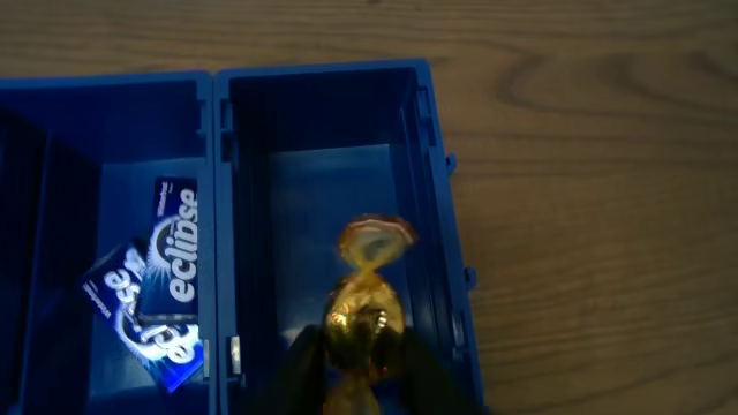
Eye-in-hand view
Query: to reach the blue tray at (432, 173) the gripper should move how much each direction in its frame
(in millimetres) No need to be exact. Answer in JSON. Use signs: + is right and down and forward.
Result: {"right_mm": 27, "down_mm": -10, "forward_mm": 81}
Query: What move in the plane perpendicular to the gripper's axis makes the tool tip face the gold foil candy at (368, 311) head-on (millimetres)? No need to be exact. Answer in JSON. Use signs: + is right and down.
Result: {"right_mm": 0, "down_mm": -6}
